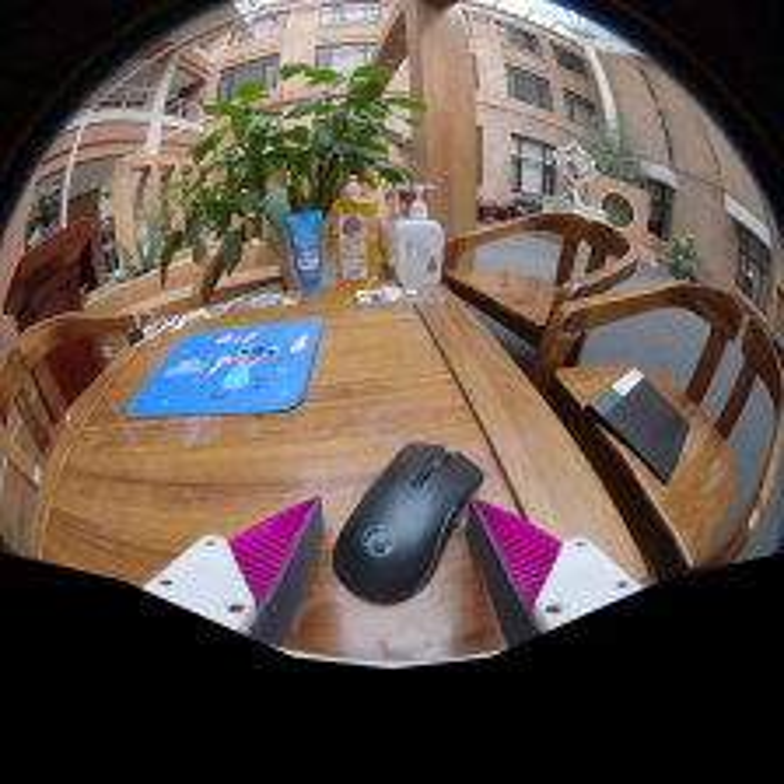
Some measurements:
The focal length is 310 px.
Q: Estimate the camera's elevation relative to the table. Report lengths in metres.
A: 0.188
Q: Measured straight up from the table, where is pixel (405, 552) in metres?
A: 0.027
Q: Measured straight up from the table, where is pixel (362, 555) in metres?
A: 0.025
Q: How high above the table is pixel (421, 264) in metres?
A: 0.050
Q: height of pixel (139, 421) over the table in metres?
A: 0.000
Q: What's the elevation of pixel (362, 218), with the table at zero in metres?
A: 0.141
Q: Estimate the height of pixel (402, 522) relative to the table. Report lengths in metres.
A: 0.034
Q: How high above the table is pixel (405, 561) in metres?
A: 0.024
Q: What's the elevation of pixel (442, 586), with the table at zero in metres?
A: 0.000
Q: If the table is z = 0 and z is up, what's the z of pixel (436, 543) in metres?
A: 0.023
